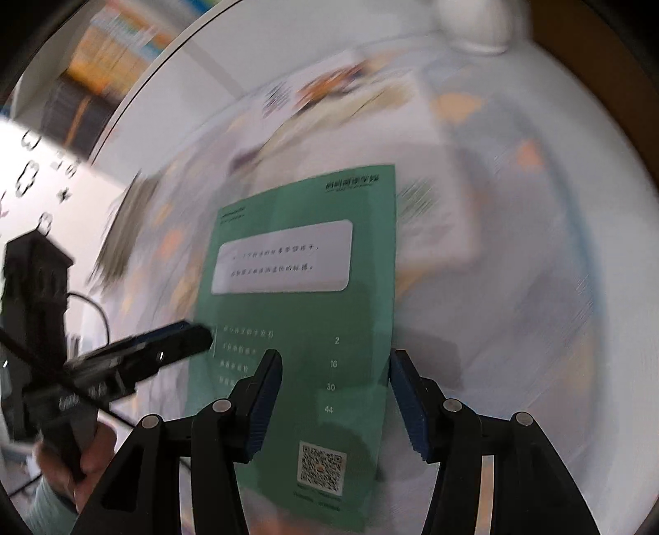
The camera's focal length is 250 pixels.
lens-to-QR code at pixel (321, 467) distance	11.6 centimetres
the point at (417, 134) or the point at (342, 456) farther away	The point at (417, 134)
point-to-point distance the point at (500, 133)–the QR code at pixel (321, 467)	24.1 centimetres
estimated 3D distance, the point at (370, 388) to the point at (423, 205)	10.4 centimetres
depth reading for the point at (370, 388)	11.9 centimetres
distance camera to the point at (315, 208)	16.5 centimetres
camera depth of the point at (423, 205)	13.4 centimetres
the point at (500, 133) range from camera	12.1 centimetres
